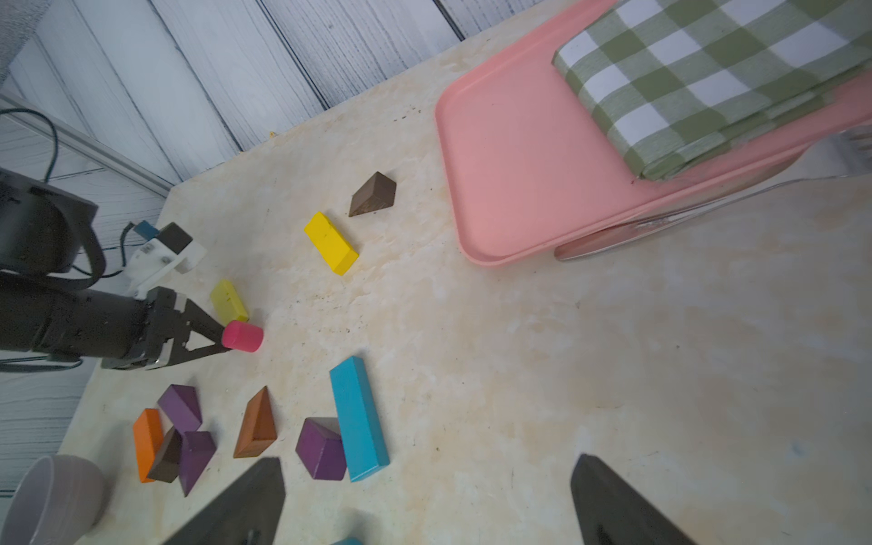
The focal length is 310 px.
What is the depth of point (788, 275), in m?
0.167
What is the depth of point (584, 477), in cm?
8.6
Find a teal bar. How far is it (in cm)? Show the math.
Position in the image: (364, 447)
Endpoints: (338, 422), (377, 413)
Size in pixels = sqrt((377 - 338)^2 + (422 - 413)^2) = 40 px
Real size: about 3.3 cm
Distance = focal length * real size / size in pixels = 310 * 3.3 / 40 = 25.6 cm
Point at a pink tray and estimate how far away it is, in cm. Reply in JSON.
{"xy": [543, 184], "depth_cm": 25.2}
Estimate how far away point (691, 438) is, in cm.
16.4
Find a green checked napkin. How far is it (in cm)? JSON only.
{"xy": [688, 76], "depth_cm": 20.9}
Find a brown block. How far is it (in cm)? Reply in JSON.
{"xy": [259, 424], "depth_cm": 30.1}
